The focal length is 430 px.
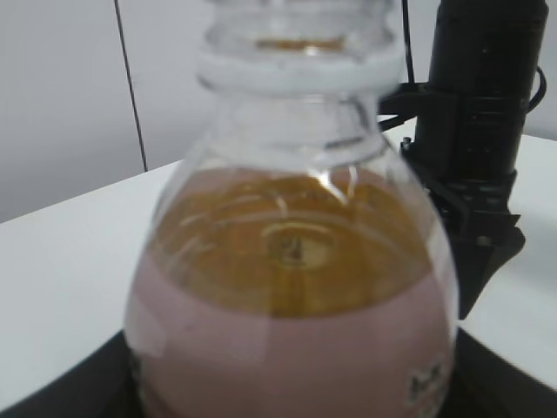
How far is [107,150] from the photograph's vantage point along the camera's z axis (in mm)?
512

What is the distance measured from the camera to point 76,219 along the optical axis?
37.9 cm

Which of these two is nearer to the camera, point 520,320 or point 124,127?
point 520,320

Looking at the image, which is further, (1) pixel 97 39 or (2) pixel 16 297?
(1) pixel 97 39

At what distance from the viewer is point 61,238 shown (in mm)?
352

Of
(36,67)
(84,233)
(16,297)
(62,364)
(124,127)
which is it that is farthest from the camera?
(124,127)

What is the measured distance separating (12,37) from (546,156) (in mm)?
551

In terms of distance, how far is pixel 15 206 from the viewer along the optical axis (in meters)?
0.459

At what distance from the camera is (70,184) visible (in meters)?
0.494

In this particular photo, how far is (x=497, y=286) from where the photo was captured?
28.5 cm

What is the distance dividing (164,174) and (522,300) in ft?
1.124

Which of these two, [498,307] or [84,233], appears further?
[84,233]

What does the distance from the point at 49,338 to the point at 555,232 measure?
0.366 metres

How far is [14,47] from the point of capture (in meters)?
0.409

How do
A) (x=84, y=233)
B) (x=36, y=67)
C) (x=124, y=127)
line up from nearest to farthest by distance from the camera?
(x=84, y=233), (x=36, y=67), (x=124, y=127)

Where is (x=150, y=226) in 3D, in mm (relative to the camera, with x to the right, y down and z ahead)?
(-108, 27, 361)

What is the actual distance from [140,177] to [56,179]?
0.350 ft

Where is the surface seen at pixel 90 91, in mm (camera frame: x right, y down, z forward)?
(-207, -114, 475)

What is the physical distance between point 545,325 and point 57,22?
18.93 inches

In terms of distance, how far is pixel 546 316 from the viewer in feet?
0.854

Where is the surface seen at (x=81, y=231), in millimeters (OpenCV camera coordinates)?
(-165, 31, 361)

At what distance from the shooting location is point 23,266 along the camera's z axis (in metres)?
0.319

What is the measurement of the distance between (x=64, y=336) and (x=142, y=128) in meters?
0.324
